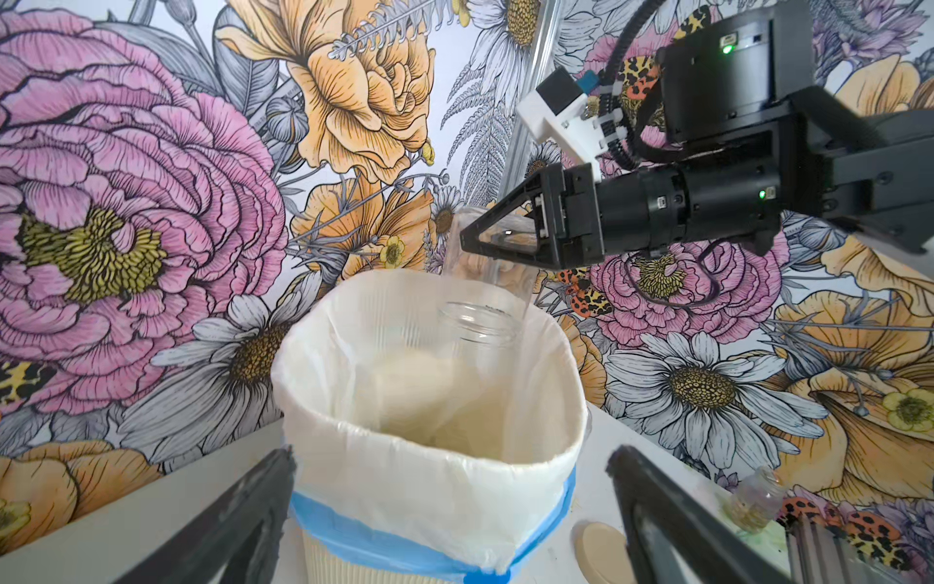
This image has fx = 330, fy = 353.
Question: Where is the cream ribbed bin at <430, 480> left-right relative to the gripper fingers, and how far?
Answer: Seen from the wrist camera, the cream ribbed bin at <430, 480> is offset from the fingertips by 0.6 inches left.

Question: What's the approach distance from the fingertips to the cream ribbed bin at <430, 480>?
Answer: The approach depth from the fingertips to the cream ribbed bin at <430, 480> is about 2.5 inches.

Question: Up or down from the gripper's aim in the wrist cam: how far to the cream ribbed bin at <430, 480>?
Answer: To bring the jaws onto the cream ribbed bin at <430, 480> vertically in the wrist view, the gripper should travel 4.0 inches down.

